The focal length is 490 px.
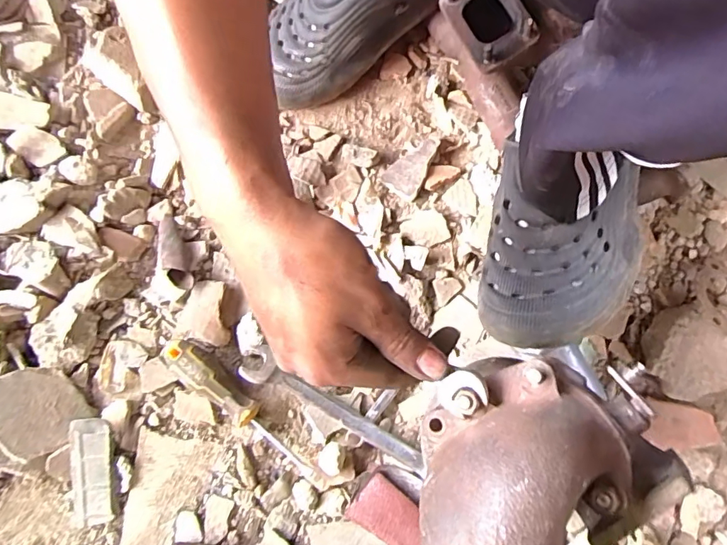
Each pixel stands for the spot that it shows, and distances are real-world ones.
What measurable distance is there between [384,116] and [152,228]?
27.1 cm

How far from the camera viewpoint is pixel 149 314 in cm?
47.1

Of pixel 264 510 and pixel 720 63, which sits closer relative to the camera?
pixel 720 63

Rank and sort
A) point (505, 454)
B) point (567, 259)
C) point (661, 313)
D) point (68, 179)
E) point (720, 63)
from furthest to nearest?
point (68, 179) > point (661, 313) > point (567, 259) > point (505, 454) > point (720, 63)

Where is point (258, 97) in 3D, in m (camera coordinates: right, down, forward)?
(-0.055, -0.092, 0.262)

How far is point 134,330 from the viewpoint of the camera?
0.466m

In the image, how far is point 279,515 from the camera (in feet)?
1.379

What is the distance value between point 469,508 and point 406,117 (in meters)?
0.427

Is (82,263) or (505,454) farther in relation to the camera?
(82,263)

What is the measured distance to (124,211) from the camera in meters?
0.502

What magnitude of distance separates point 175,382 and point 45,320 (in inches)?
5.13

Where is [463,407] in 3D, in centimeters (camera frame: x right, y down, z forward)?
(5.4, 7.3, 26.4)

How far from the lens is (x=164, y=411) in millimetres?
445

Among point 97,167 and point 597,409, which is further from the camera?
point 97,167

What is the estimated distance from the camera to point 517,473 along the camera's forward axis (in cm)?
20.5

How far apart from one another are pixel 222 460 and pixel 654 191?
0.445 m

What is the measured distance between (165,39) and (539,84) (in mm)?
248

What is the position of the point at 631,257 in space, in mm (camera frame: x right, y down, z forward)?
(210, -12, 376)

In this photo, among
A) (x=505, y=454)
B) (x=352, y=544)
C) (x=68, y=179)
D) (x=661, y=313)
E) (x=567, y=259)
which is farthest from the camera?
(x=68, y=179)

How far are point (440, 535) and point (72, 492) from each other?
0.348 m

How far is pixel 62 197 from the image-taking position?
50.4 cm

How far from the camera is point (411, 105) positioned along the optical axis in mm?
542

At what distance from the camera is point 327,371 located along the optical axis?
0.823 ft
